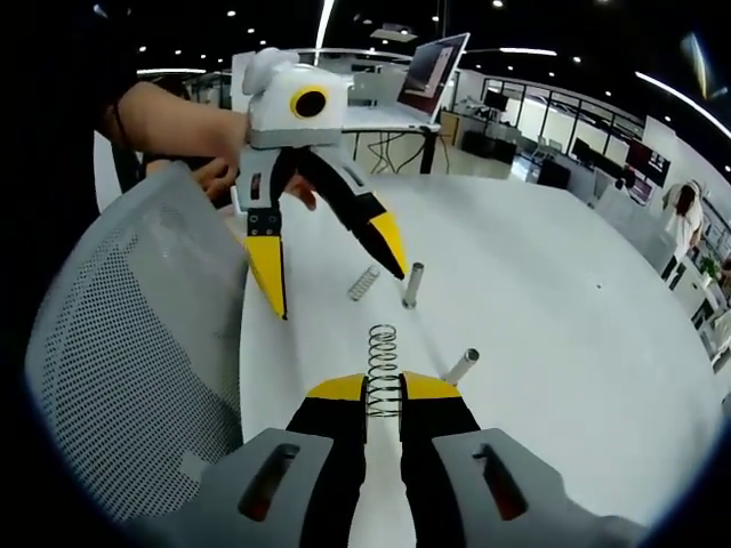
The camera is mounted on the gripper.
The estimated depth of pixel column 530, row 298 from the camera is 0.3 m.
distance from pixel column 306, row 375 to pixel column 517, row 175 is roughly 4.8 m
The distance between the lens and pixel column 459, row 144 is 4.2 m.
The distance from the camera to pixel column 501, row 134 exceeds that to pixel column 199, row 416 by 3.9 m.
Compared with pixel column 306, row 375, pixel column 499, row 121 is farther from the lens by 3.8 m.
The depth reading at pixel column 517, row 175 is 3.7 m.
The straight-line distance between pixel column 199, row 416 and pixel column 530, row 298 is 0.4 m.
